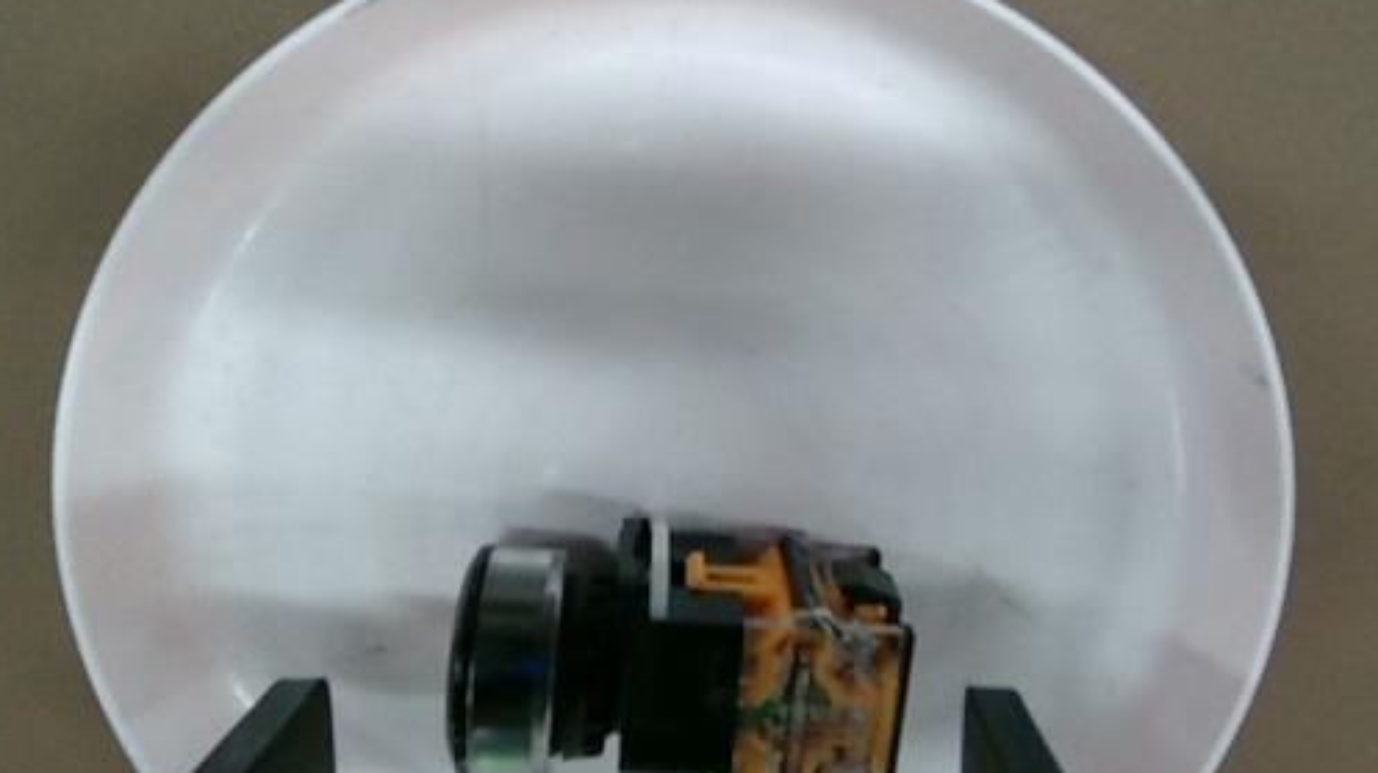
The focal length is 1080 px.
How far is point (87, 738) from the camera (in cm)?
18.9
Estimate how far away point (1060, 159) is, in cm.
15.8
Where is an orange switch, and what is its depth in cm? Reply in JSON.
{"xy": [691, 682], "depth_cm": 15.3}
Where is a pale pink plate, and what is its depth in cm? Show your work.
Pixel: (664, 264)
Endpoints: (54, 450), (1290, 450)
Apparent size = 1290 - 54 = 1236 px
Actual size: about 17.8 cm
Distance = focal length * actual size / apparent size = 1080 * 17.8 / 1236 = 15.6 cm
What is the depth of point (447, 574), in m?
0.180
